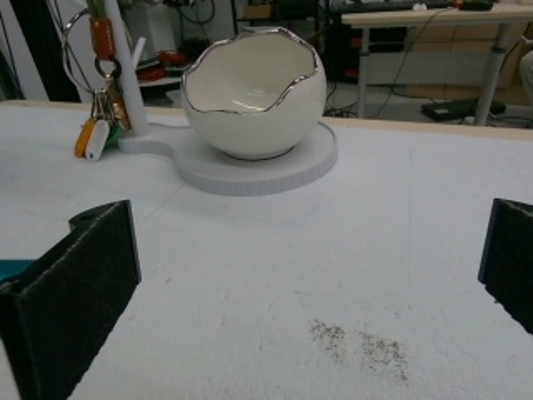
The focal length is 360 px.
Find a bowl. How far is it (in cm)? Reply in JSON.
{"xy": [254, 80], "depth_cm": 38.2}
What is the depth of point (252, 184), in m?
0.314
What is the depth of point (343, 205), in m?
0.297
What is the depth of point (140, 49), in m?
0.408
